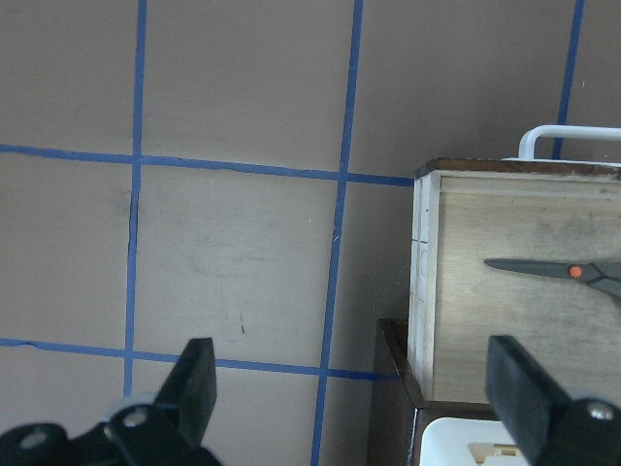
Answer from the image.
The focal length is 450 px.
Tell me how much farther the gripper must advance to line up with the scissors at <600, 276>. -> Approximately 9.7 inches
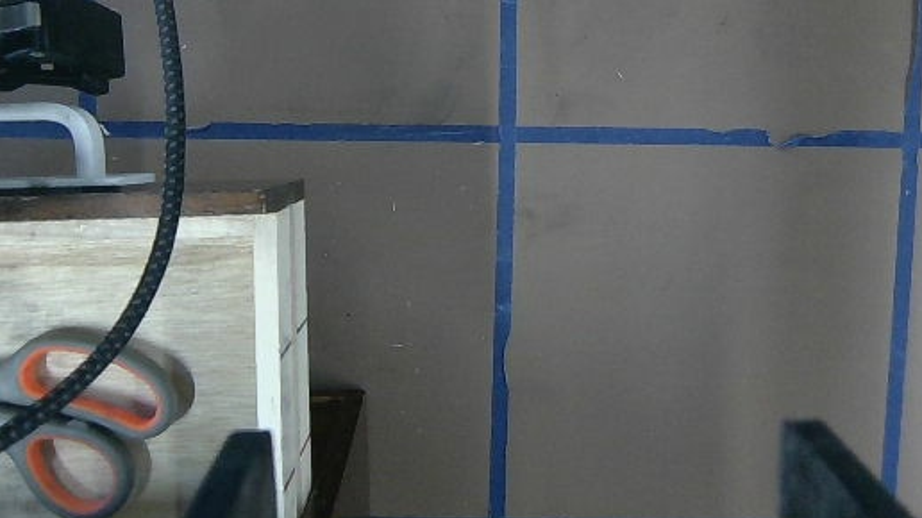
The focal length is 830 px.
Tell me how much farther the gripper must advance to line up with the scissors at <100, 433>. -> Approximately 7.7 inches
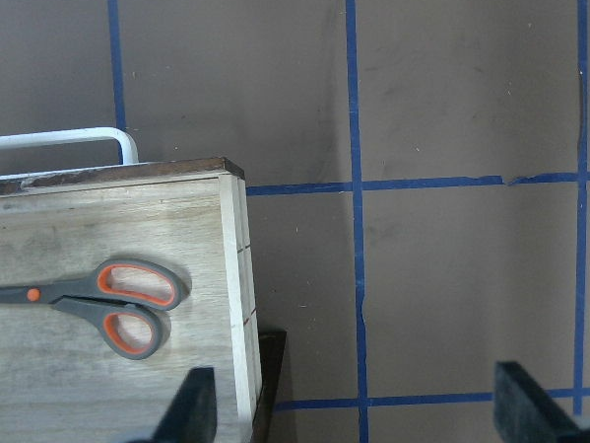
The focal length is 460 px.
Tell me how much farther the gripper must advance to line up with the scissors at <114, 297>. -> Approximately 7.7 inches
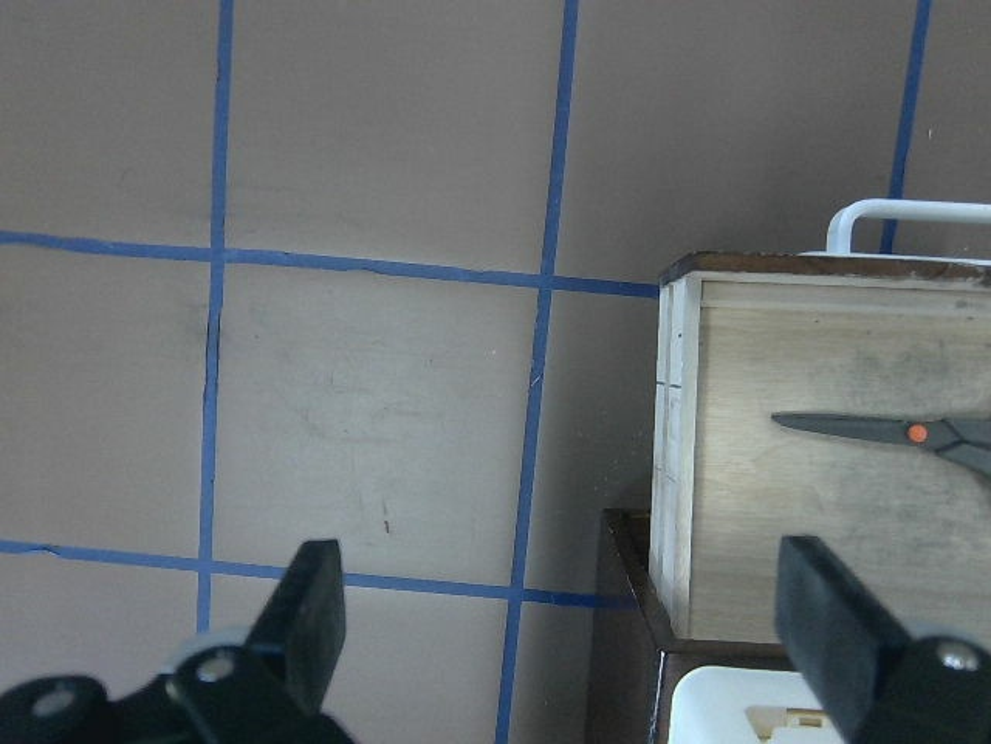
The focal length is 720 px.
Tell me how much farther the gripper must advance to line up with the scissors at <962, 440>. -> Approximately 9.7 inches
